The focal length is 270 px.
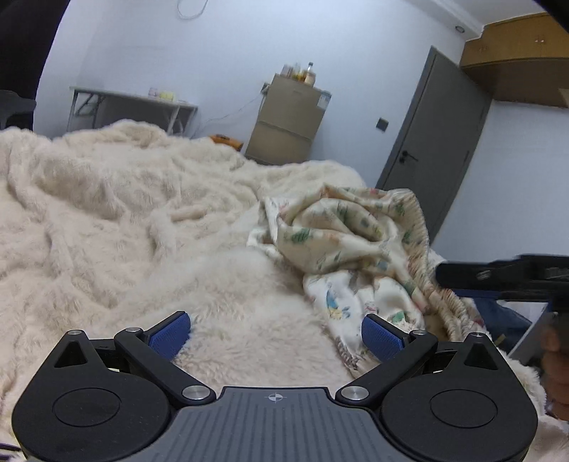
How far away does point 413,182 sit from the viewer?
2.136 m

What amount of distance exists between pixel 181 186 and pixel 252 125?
1.582m

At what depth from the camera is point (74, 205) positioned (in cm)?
44.2

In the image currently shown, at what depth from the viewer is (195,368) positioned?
12.2cm

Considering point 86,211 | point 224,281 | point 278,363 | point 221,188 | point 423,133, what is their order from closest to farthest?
point 278,363 < point 224,281 < point 86,211 < point 221,188 < point 423,133

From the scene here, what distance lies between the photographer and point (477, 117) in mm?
1810

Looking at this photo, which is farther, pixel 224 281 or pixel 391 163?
pixel 391 163

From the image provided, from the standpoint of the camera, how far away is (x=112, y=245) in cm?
39.8

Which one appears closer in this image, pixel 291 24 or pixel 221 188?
pixel 221 188

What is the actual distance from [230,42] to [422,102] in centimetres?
167.7

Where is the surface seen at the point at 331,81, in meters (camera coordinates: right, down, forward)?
(0.437, -1.360, 1.769)

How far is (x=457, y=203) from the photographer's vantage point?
84.29 inches

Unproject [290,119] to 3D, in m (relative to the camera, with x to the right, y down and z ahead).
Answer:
(0.094, -0.846, 1.540)

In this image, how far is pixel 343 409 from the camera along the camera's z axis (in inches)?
2.19

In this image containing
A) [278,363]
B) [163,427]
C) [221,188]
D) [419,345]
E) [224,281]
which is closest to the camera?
[163,427]

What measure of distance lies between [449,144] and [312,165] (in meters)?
2.025

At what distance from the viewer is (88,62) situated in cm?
151.5

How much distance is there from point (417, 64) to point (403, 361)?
8.483 feet

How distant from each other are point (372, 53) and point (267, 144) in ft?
4.154

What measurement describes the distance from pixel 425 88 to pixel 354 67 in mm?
683

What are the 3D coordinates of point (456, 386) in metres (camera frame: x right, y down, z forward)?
(0.050, 0.037, 0.056)

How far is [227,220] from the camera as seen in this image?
0.586 meters
